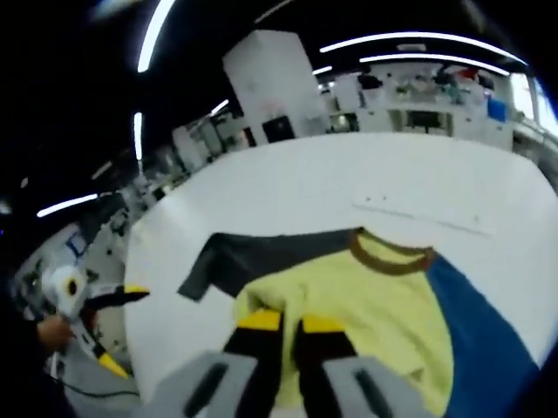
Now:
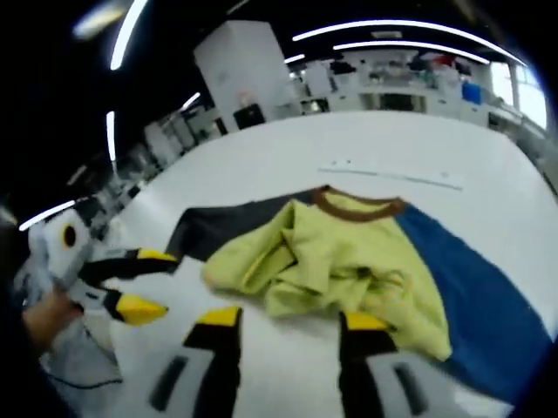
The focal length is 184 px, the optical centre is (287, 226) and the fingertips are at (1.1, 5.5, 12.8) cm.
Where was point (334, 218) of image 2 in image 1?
[366, 268]
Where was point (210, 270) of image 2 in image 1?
[238, 309]
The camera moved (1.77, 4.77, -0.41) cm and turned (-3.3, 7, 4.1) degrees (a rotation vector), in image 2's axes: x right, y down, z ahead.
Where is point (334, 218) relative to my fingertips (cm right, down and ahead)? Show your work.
In image 1: (366, 268)
Lens distortion: too large to triangulate
Depth by eye ≈ 24.9 cm
Right of the camera ≈ 6.6 cm
Down from the camera ≈ -1.2 cm
From the fingertips = (right, down, depth) - fingertips = (6.6, -1.2, 24.9) - (1.1, 5.5, 12.8) = (5.5, -6.7, 12.1) cm
Is that point where the fingertips would close? no
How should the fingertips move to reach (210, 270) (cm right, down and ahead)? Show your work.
In image 1: (238, 309)
Lens distortion: too large to triangulate
Depth by eye ≈ 23.4 cm
Right of the camera ≈ -10.6 cm
Down from the camera ≈ 6.0 cm
From the fingertips = (right, down, depth) - fingertips = (-10.6, 6.0, 23.4) - (1.1, 5.5, 12.8) = (-11.7, 0.5, 10.6) cm
Is that point where the fingertips would close? no
